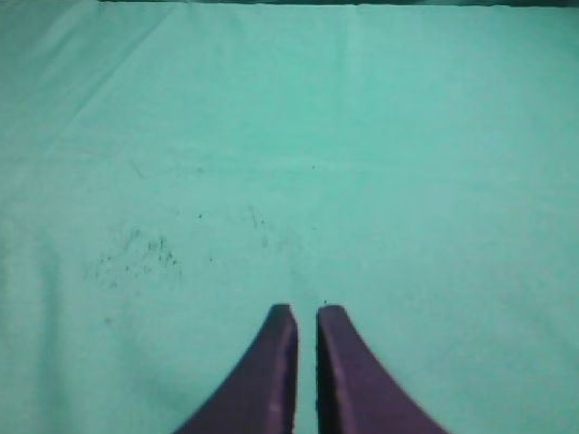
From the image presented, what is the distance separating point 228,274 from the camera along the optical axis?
1.050 feet

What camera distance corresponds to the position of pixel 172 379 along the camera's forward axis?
0.888ft

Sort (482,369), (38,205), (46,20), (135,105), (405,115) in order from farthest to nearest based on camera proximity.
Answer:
(46,20) > (135,105) > (405,115) > (38,205) > (482,369)

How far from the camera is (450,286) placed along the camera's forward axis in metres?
0.301

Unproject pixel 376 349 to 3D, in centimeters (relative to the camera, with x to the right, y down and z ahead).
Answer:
(4.5, 6.8, 27.4)

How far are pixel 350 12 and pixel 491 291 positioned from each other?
43.4 cm

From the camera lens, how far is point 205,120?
0.456 m

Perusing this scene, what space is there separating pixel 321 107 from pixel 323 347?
378 mm

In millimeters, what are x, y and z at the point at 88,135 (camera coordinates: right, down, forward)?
(-169, -69, 448)

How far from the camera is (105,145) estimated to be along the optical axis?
0.437 meters

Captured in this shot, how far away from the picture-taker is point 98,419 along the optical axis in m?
0.258

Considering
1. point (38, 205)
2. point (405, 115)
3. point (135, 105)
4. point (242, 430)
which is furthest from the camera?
point (135, 105)

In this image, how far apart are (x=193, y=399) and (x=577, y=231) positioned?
9.71 inches

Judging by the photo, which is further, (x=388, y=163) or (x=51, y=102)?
(x=51, y=102)

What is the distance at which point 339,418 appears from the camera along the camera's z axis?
0.080 metres

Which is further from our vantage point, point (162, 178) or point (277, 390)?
point (162, 178)

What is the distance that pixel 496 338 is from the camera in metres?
0.274

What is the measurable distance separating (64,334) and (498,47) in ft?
1.535

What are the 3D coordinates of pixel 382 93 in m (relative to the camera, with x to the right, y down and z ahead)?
(0.085, -0.112, 0.470)

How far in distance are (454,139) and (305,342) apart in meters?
0.218

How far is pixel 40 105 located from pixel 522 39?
482 mm

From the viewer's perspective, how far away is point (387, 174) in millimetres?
382

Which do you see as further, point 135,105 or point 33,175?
point 135,105
